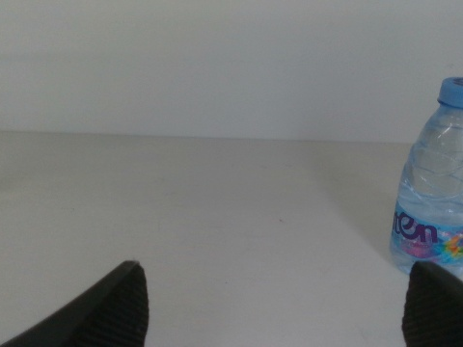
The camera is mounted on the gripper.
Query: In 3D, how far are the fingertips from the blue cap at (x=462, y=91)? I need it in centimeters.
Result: 24.6 cm
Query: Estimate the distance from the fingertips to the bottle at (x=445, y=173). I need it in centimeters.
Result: 24.7 cm
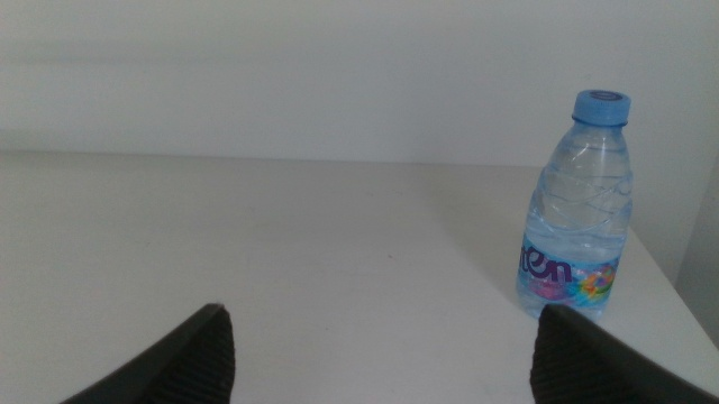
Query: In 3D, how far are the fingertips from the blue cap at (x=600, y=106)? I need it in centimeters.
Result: 24.6 cm
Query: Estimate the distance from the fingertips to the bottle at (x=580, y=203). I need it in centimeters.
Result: 24.8 cm
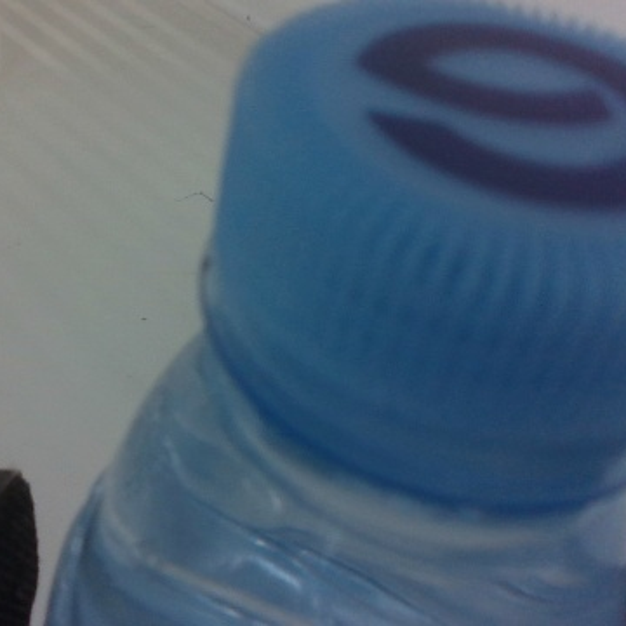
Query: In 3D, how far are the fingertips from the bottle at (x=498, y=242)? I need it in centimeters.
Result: 20.3 cm
